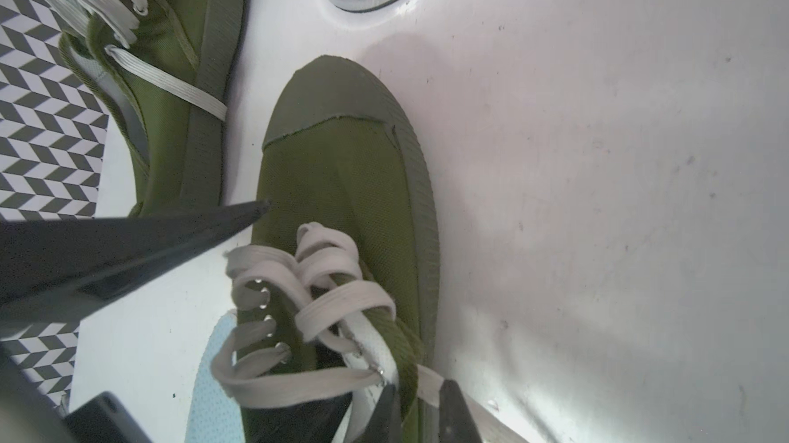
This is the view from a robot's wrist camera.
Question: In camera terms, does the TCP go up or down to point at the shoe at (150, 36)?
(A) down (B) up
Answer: B

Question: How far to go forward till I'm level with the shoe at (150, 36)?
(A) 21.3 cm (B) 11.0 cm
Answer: A

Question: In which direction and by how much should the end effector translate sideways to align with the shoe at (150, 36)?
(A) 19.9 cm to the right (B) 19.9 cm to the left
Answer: B

